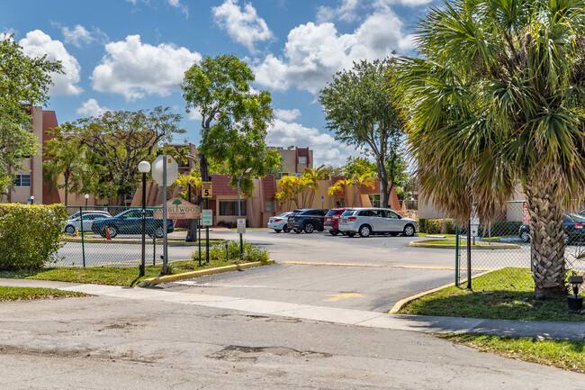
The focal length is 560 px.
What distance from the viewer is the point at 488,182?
9750 mm

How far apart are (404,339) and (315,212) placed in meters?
31.9

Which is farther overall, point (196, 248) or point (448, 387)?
point (196, 248)

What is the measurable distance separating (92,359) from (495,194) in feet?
22.5

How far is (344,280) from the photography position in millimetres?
14523

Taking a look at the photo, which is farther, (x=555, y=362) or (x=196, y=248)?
(x=196, y=248)

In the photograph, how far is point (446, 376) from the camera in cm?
608

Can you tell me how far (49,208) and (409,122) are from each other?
1025cm

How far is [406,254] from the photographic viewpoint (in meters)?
21.9

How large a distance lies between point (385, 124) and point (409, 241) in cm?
1754

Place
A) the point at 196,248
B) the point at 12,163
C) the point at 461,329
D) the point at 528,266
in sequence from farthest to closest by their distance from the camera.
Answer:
the point at 12,163, the point at 196,248, the point at 528,266, the point at 461,329

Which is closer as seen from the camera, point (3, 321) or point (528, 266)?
point (3, 321)

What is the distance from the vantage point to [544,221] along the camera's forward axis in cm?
1015

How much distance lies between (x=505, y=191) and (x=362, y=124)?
3387cm

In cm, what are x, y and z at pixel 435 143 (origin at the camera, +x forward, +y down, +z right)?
(1044, -96, 267)

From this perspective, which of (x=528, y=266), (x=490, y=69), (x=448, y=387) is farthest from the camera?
(x=528, y=266)

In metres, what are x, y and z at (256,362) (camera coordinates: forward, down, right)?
(6.67, 2.01, -0.43)

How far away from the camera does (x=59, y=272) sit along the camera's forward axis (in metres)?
15.0

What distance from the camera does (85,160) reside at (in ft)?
164

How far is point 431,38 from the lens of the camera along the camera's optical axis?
10.6 meters

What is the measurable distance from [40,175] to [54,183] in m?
1.50

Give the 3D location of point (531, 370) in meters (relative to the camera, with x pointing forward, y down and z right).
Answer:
(6.41, 2.02, 2.75)

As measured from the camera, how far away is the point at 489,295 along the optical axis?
36.4 ft
